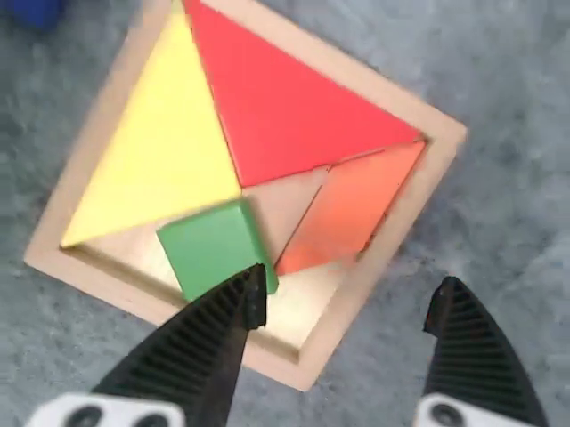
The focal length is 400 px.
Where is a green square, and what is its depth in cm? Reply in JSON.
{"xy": [215, 248], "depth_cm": 14.3}
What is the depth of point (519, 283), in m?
0.165
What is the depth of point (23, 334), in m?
0.157
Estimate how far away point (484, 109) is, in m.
0.151
